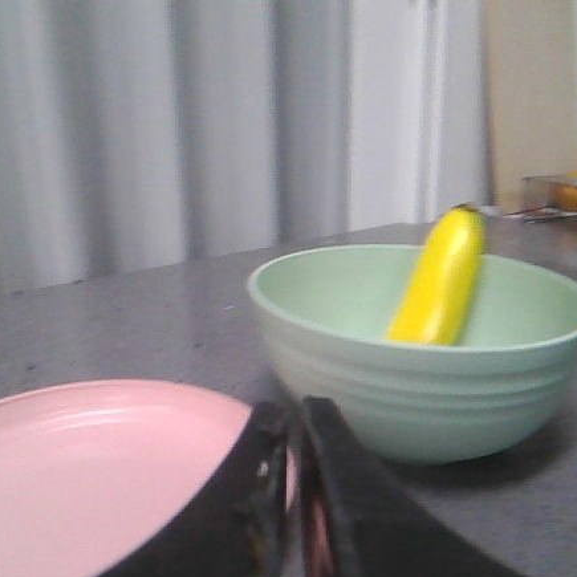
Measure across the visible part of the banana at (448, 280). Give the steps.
Physical size ≈ 4.2 cm
Opposite edges: (415, 266), (472, 291)
Size in pixels = √((472 − 415)² + (291 − 266)²) = 62 px
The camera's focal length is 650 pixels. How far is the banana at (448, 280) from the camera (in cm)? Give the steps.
Distance = focal length × physical size / size in pixels = 650 × 4.2 / 62 = 44.0 cm
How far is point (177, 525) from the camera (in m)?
0.07
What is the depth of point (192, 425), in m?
0.38
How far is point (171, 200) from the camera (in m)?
0.78
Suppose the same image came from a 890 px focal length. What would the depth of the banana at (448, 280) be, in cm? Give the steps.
Distance = focal length × physical size / size in pixels = 890 × 4.2 / 62 = 60.3 cm
